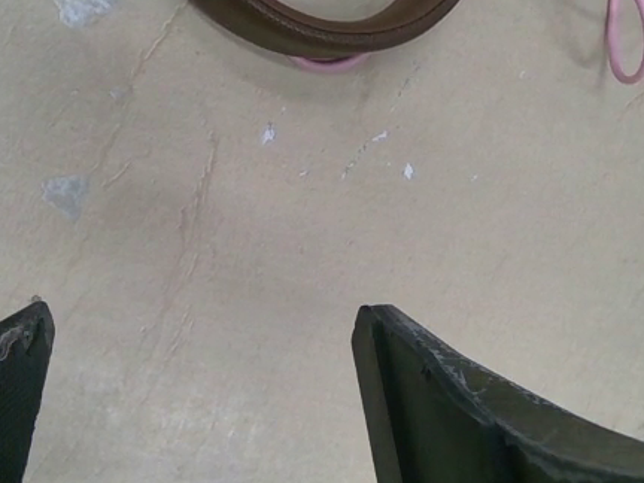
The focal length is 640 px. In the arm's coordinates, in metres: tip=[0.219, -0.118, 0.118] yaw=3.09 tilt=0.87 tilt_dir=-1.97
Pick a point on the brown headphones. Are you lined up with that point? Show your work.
Brown headphones: pixel (286, 32)
Going straight down, the gripper lands at: (123, 267)
Offset right in the image ≈ 0.052 m
Offset up in the image ≈ 0.088 m
Image right, in the arm's axes = (cos(yaw), sin(yaw)) = (cos(3.09), sin(3.09)) = (-0.999, 0.052)
Image up, in the arm's axes = (-sin(yaw), cos(yaw)) = (-0.052, -0.999)
Move = offset right × image right + offset up × image up = 0.052 × (-0.999, 0.052) + 0.088 × (-0.052, -0.999) = (-0.057, -0.085) m
Goal = tip + move = (0.219, -0.118) + (-0.057, -0.085) = (0.162, -0.203) m
Distance to move = √((-0.057)² + (-0.085)²) = 0.102 m
Lined up (within 0.02 m)? 0.102 ≥ 0.02, so no
